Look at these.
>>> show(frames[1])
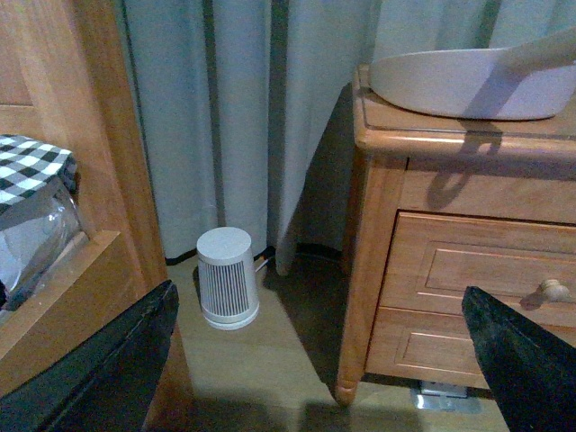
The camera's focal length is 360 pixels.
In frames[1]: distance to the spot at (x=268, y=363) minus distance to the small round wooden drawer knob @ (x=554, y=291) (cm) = 30.2
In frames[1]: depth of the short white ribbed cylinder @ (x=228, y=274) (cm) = 72.5
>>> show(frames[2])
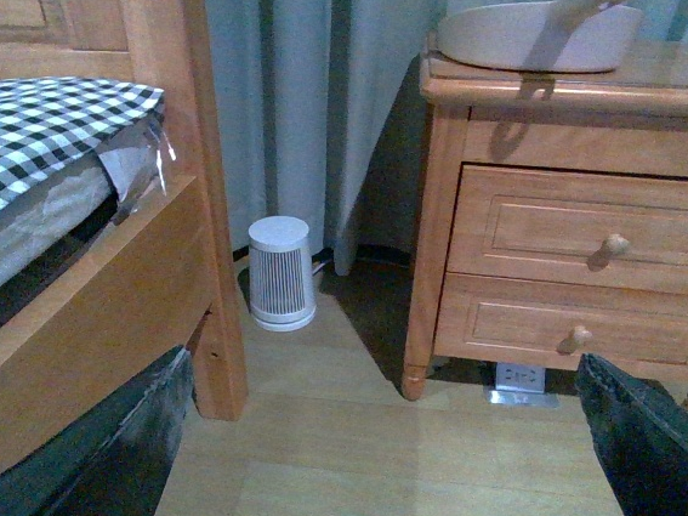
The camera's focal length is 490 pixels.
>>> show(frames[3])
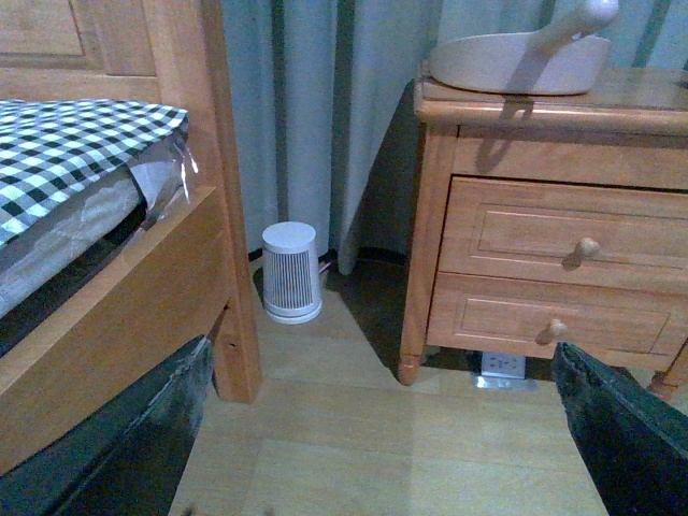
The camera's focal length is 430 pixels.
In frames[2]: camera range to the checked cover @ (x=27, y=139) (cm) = 31.7
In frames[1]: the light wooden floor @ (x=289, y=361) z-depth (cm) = 70.9
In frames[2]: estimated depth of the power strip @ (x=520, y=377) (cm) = 77.5
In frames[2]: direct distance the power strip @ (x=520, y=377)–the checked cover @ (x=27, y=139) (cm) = 72.5
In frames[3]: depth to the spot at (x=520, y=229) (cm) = 56.8
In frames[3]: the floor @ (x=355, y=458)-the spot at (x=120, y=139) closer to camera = spot at (x=120, y=139)
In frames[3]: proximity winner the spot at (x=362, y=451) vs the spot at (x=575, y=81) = spot at (x=575, y=81)
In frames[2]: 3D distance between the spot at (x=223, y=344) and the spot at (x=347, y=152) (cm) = 41.7
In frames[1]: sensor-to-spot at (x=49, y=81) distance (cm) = 30.0
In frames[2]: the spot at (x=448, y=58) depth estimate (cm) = 61.0
